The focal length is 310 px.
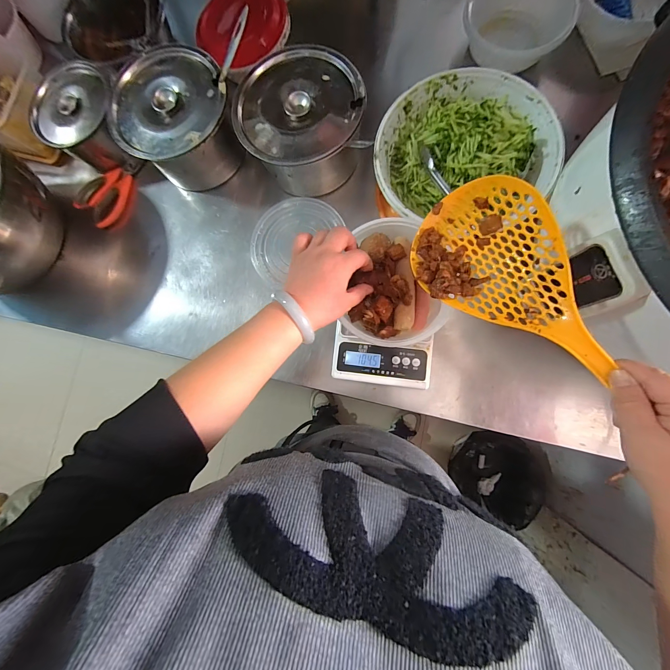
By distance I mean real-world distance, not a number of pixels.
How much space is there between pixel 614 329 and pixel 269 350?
371 millimetres

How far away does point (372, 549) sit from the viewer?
178 millimetres

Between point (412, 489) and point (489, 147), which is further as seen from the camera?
point (489, 147)

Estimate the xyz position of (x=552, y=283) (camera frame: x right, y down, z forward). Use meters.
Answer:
(0.204, -0.049, 0.290)

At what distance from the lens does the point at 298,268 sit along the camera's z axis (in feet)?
1.143

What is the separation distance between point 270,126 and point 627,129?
1.388 ft

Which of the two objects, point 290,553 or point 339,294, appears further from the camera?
point 339,294

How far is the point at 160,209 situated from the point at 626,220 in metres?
0.670

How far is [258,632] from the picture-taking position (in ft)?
0.447

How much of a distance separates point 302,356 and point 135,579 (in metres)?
0.388

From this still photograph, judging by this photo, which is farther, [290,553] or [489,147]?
[489,147]

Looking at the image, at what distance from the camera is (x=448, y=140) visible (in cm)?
43.3

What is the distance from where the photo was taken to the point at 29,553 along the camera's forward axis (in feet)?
0.660

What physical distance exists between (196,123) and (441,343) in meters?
0.514

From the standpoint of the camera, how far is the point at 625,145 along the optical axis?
26.0 centimetres

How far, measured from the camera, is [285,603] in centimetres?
14.5

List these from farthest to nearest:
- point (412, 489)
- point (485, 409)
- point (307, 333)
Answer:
point (485, 409) > point (307, 333) > point (412, 489)

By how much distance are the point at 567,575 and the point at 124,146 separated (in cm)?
140.1

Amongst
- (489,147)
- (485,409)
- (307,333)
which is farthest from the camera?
(485,409)

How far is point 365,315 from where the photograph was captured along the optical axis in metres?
0.385

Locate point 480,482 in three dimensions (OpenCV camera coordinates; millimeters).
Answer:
(537, 547, 1143)

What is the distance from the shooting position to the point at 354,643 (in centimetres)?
14.4

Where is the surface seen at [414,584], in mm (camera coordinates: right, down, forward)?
(42, 134, 165)
